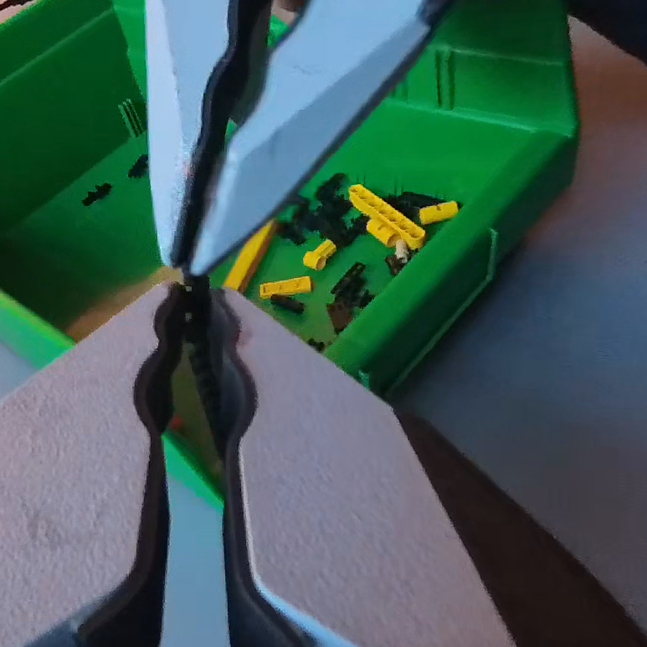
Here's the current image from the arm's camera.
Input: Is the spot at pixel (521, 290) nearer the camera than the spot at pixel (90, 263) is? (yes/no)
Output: Yes
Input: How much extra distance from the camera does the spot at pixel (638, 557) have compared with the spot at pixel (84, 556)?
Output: Around 15.3 centimetres
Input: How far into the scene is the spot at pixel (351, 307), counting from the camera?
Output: Around 30.8 centimetres
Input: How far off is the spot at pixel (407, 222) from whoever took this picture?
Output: Around 33.0 centimetres
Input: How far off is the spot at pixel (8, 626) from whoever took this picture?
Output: Around 6.1 centimetres
